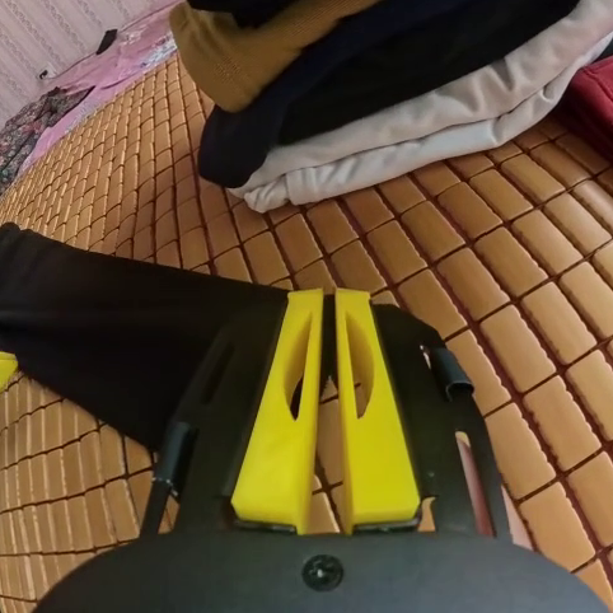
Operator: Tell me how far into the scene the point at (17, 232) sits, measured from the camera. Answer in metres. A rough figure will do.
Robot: 0.39 metres
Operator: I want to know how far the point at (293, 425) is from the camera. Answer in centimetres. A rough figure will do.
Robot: 7 centimetres
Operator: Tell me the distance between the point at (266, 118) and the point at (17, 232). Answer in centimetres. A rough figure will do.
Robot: 45 centimetres
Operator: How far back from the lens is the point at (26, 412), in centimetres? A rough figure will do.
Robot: 23 centimetres
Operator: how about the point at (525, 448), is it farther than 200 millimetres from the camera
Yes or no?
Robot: No
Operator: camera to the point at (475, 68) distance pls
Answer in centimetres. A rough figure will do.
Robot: 14 centimetres
